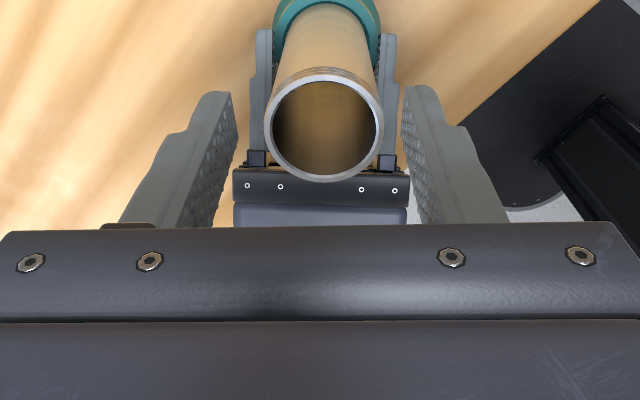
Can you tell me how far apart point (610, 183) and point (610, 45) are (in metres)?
0.262

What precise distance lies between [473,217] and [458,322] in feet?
0.130

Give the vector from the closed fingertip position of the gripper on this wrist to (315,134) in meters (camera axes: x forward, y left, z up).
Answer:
(0.069, 0.002, 0.002)

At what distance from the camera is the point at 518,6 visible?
284 millimetres

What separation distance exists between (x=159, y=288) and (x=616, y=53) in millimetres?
995

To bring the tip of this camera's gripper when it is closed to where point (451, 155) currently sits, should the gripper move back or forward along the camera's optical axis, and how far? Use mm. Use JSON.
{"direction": "back", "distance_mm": 44}

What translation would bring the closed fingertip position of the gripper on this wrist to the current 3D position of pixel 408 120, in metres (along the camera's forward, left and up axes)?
(-0.014, -0.030, -0.005)

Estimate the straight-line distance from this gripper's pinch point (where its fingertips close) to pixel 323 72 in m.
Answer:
0.021

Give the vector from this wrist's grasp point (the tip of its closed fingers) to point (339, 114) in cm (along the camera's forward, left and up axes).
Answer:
(8.6, -1.2, 1.6)

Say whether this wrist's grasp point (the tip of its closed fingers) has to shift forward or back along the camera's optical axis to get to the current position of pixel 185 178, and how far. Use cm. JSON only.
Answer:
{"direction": "back", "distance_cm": 4.6}

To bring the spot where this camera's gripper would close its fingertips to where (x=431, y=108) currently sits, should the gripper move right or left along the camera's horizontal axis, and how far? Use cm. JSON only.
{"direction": "right", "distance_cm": 3.6}

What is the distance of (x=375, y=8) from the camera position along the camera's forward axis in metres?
0.285

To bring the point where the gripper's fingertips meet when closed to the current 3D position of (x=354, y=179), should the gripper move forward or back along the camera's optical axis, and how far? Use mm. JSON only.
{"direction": "forward", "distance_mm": 110}

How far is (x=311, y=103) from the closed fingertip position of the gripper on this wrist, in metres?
0.101

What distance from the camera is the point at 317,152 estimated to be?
0.216 meters

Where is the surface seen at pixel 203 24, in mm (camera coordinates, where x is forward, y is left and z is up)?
(294, 78, 118)

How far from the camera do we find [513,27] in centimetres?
29.2

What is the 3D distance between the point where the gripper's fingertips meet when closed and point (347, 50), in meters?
0.056

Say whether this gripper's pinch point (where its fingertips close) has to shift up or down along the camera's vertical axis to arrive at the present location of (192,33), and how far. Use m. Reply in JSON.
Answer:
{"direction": "up", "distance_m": 0.081}

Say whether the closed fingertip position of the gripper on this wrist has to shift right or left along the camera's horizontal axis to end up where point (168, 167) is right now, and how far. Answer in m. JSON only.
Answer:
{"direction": "left", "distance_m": 0.040}
